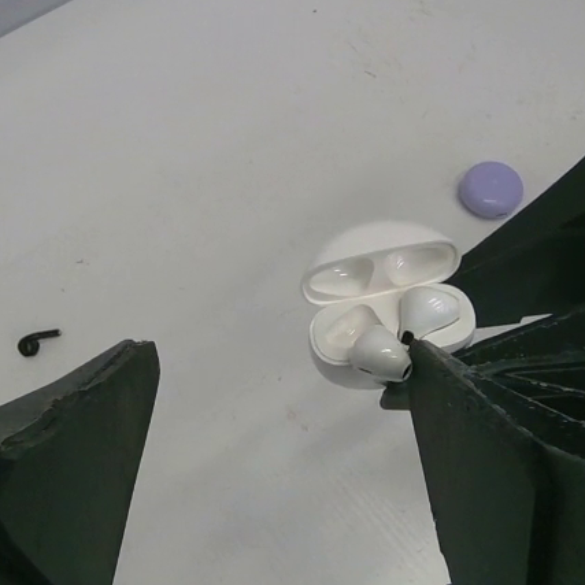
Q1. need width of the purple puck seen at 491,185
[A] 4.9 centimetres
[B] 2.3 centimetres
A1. [A] 4.9 centimetres

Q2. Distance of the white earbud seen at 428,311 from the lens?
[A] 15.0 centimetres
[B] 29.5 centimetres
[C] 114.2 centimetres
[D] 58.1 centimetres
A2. [A] 15.0 centimetres

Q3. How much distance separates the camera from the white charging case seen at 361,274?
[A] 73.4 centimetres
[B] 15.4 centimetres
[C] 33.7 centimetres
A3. [B] 15.4 centimetres

